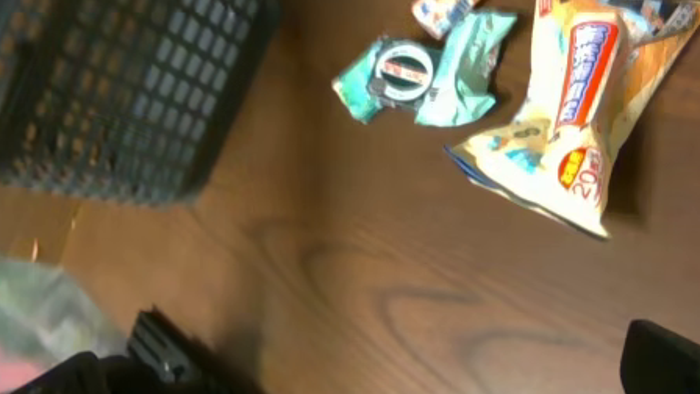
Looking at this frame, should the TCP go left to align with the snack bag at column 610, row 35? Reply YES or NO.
NO
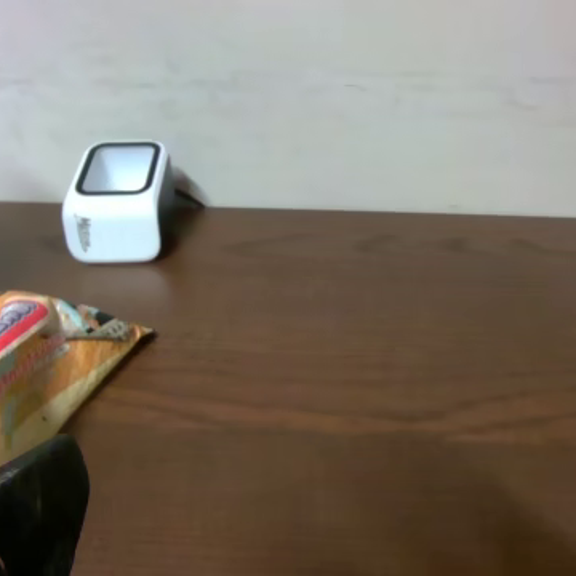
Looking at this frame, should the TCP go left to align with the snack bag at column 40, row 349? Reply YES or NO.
YES
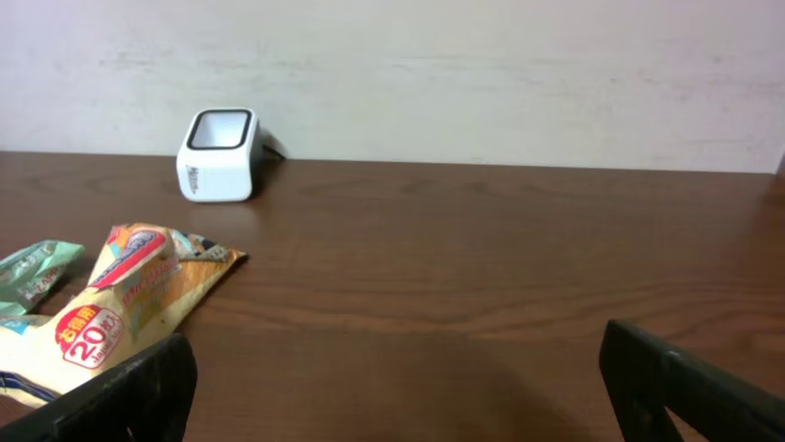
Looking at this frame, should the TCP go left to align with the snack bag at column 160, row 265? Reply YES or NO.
YES
